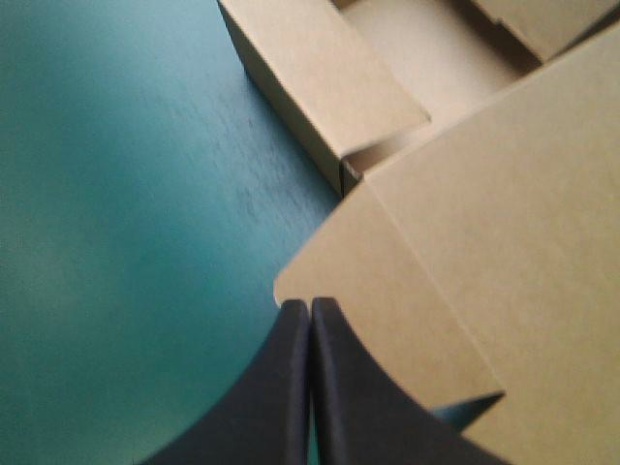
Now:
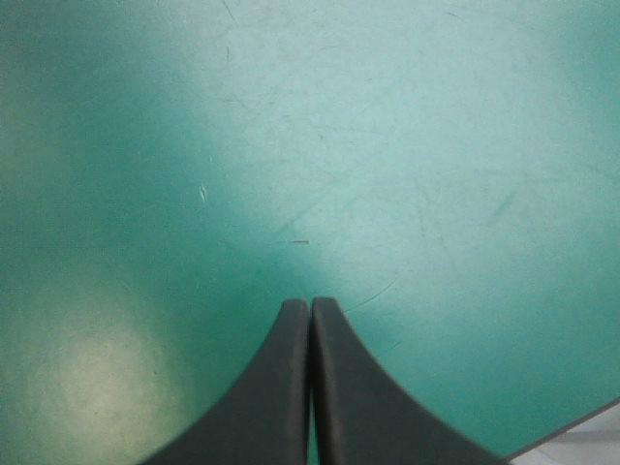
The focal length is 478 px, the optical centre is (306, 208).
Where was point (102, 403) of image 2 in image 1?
out of view
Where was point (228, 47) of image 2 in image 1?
hidden
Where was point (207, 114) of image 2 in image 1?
hidden
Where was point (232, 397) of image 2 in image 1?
on the gripper
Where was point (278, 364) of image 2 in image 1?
on the gripper
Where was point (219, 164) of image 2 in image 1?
hidden
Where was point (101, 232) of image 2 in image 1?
out of view
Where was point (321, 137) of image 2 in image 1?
hidden
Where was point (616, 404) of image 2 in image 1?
out of view
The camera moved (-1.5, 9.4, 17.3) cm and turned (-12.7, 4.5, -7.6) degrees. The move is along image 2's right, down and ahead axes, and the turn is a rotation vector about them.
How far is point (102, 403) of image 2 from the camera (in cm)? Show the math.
Match in image 1: out of view, so can't triangulate
Estimated depth ≈ 22.4 cm
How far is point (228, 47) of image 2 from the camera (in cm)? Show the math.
Match in image 1: hidden, so can't triangulate
Estimated depth ≈ 23.7 cm
